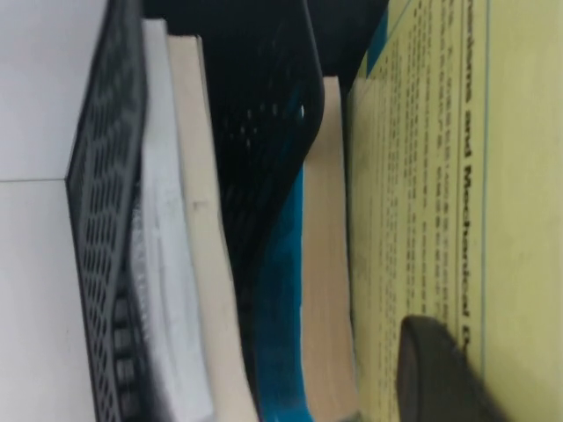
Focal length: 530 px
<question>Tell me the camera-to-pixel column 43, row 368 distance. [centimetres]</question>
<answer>40.7</answer>
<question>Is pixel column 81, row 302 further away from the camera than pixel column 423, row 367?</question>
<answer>Yes.</answer>
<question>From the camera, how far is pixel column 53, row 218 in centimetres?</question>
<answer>45.6</answer>
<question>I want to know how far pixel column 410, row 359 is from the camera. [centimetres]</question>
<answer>9.8</answer>
